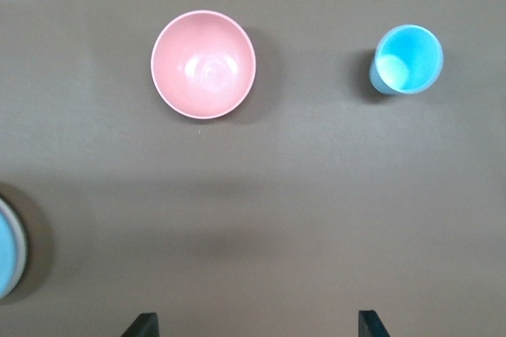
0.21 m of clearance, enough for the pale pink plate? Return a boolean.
True
